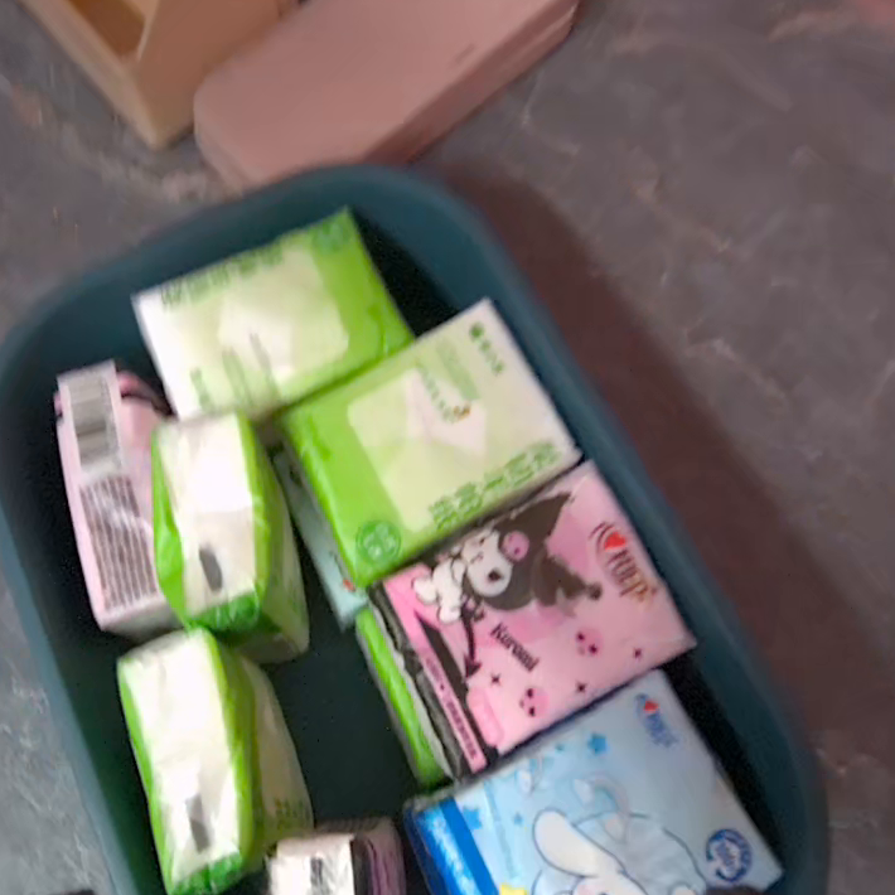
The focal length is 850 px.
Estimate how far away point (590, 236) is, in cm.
33.3
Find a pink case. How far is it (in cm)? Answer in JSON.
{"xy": [393, 32], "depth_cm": 33.2}
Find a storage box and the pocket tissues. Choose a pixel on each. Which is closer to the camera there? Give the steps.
Storage box: pixel (330, 189), depth ~ 26.9 cm
Pocket tissues: pixel (431, 492), depth ~ 23.9 cm
Comparison: 23.9 < 26.9
Closer to the camera: pocket tissues
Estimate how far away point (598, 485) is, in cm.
23.7
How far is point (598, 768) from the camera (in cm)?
21.2
